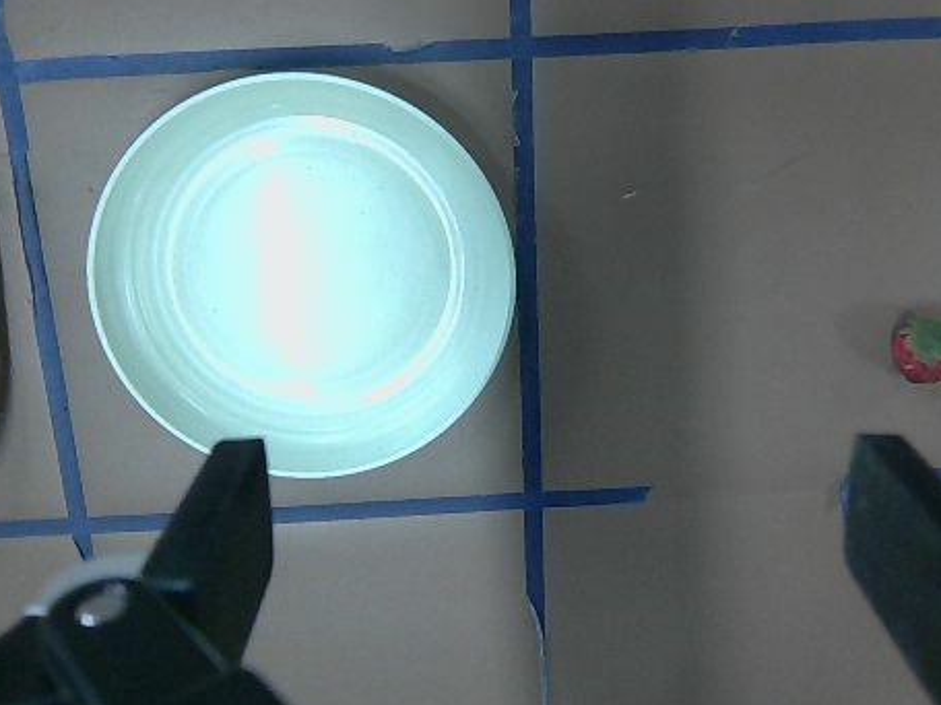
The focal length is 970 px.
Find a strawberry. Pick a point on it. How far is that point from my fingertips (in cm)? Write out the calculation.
Where the fingertips would meet: pixel (556, 461), depth ≈ 15.9 cm
Strawberry: pixel (927, 345), depth ≈ 47.7 cm
Ahead = object depth − fingertip depth = 47.7 − 15.9 = 31.8 cm
Right of the fingertips ≈ 20.6 cm
Down from the fingertips ≈ 2.0 cm
Straight-line distance = √(ahead² + right² + down²) = √(31.8² + 20.6² + 2.0²) = 37.9 cm
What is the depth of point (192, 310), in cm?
46.8
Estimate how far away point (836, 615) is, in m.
0.54
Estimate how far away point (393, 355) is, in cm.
47.8
